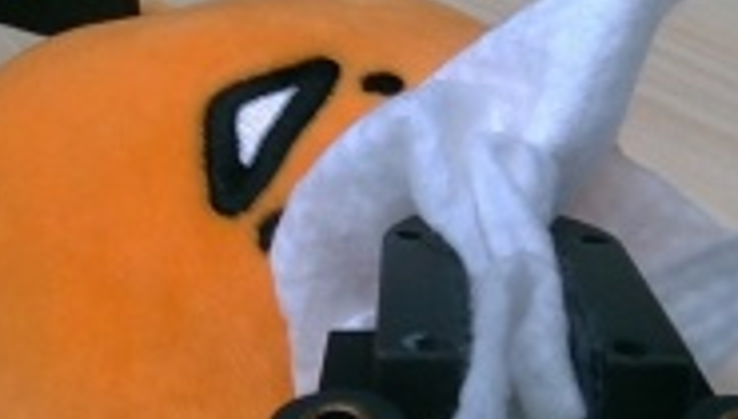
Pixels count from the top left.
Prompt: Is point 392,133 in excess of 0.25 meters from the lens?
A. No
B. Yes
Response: A. No

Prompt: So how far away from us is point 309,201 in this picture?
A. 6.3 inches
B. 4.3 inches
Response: B. 4.3 inches

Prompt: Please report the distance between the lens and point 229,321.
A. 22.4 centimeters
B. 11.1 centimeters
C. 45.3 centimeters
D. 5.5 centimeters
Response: B. 11.1 centimeters

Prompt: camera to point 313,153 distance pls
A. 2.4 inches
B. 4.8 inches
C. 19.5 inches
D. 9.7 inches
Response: B. 4.8 inches

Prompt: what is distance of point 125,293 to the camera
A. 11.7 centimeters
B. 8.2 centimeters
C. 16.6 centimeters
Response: A. 11.7 centimeters

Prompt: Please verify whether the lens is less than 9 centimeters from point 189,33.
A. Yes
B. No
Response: B. No

